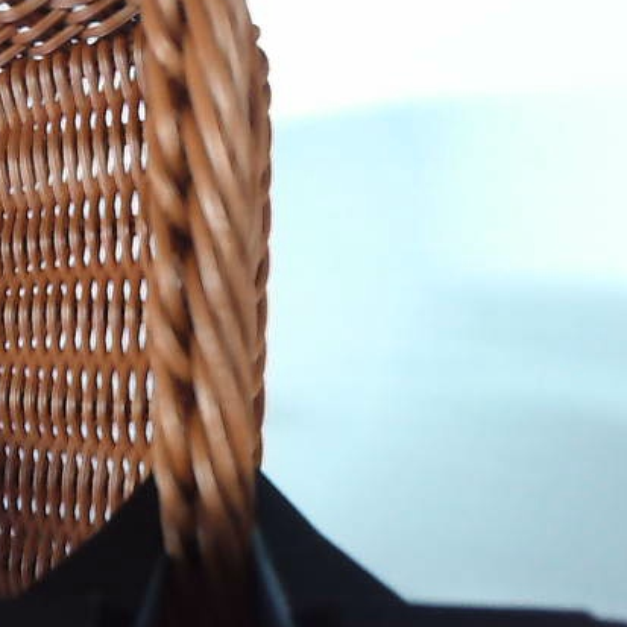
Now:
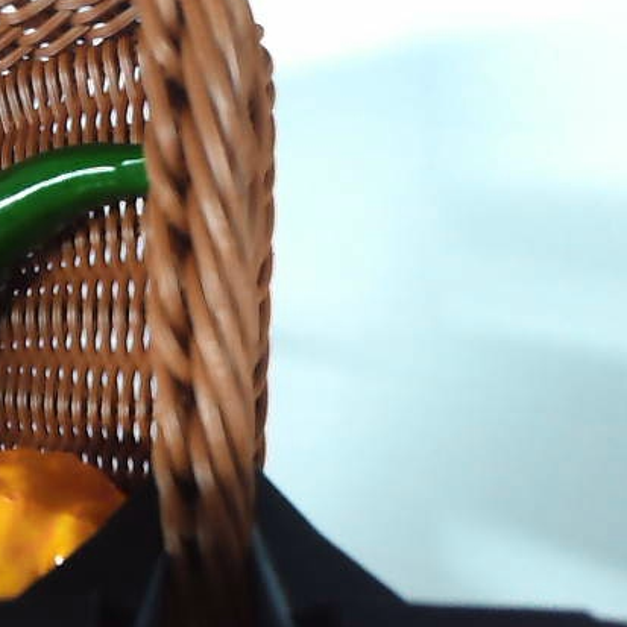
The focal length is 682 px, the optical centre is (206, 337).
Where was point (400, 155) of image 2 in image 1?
hidden
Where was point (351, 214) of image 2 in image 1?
hidden
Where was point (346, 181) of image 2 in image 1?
hidden
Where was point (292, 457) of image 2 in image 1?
hidden
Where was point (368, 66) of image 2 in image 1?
hidden
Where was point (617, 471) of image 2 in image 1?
[418, 584]
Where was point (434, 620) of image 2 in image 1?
on the gripper
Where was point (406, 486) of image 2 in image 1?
hidden
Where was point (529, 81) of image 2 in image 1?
[339, 242]
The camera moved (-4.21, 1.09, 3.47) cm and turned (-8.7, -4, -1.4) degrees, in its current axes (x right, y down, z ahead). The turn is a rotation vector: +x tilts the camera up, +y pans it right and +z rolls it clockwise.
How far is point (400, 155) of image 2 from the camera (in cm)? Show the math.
Match in image 1: hidden, so can't triangulate
Depth by eye ≈ 29.4 cm
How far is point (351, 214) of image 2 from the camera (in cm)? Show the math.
Match in image 1: hidden, so can't triangulate
Depth by eye ≈ 29.9 cm
